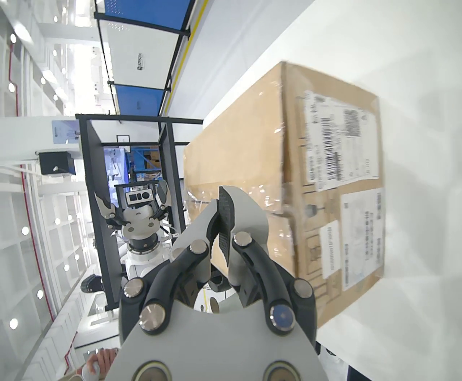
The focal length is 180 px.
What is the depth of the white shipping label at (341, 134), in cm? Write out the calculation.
Real size: about 8.4 cm
Opposite edges: (340, 101), (343, 184)
Size in pixels = sqrt((343 - 340)^2 + (184 - 101)^2) = 83 px
Distance = focal length * real size / size in pixels = 180 * 8.4 / 83 = 18.2 cm
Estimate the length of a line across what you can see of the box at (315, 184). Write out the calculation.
Real size: about 26.2 cm
Opposite edges: (226, 109), (384, 242)
Size in pixels = sqrt((384 - 226)^2 + (242 - 109)^2) = 207 px
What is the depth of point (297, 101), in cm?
14.1
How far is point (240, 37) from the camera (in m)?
1.418
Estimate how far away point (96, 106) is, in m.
4.014
